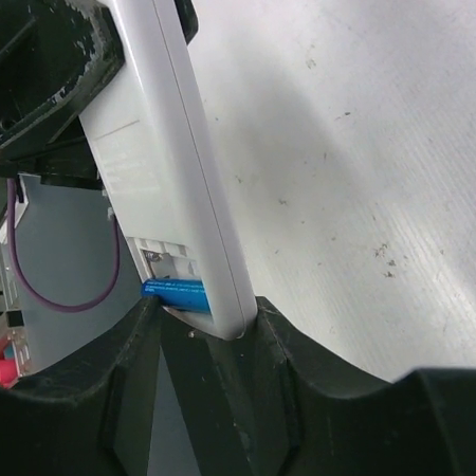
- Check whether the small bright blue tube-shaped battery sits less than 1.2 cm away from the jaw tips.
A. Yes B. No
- B
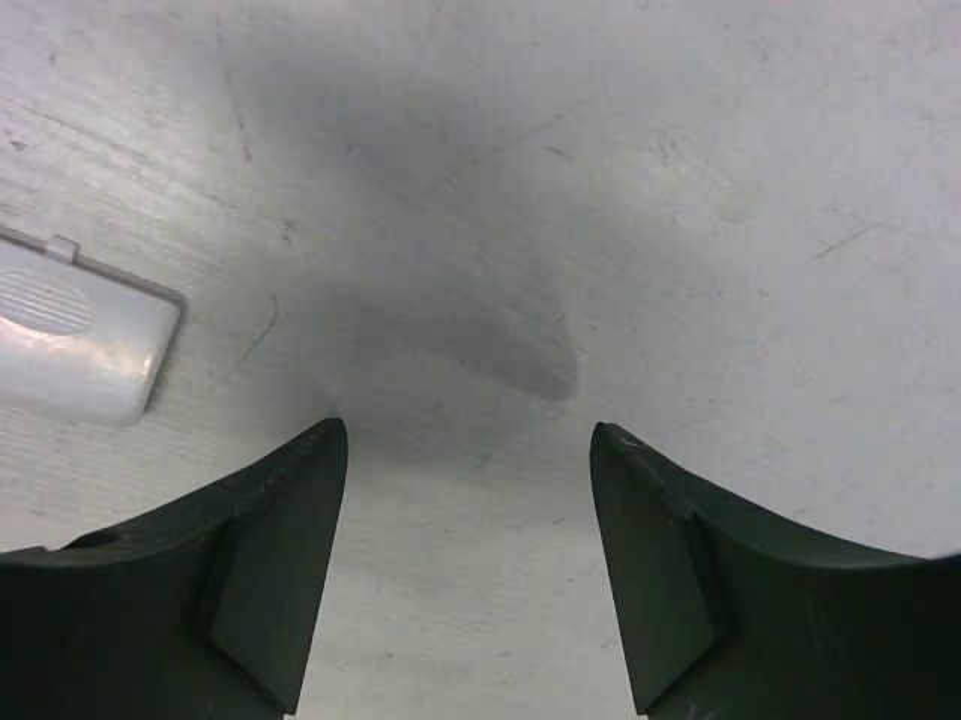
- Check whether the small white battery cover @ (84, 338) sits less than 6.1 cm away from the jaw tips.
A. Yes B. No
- B
